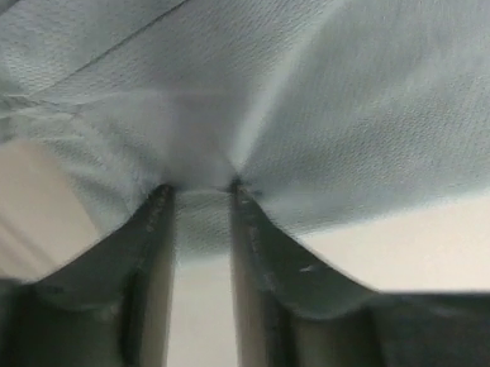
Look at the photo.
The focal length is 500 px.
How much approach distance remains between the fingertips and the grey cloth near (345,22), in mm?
12
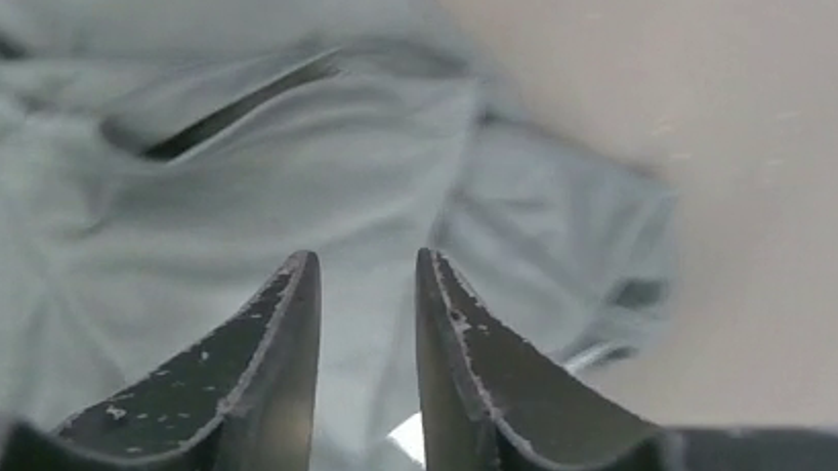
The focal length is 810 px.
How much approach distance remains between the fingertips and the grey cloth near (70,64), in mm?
105
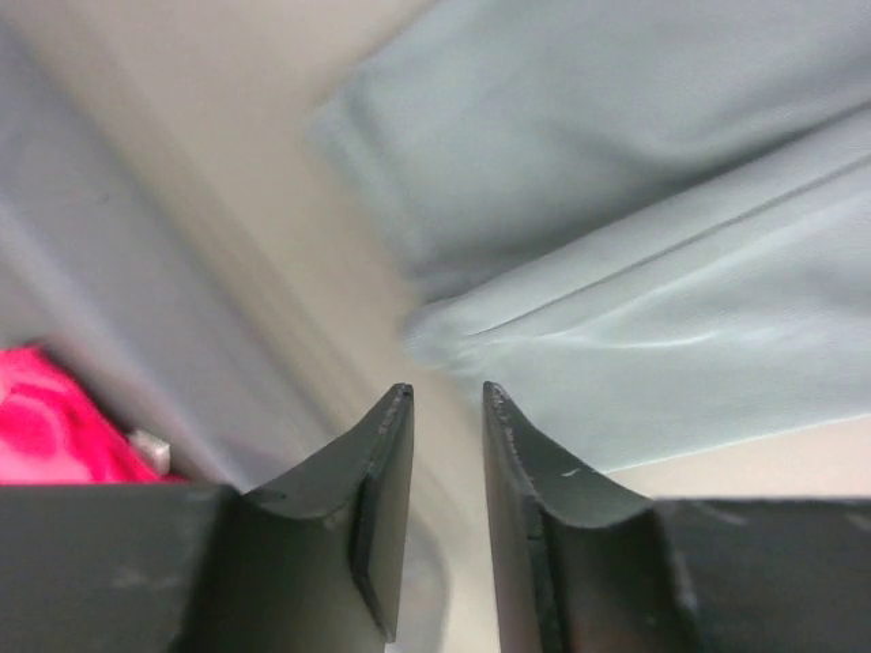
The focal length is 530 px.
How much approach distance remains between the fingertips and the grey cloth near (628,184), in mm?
81
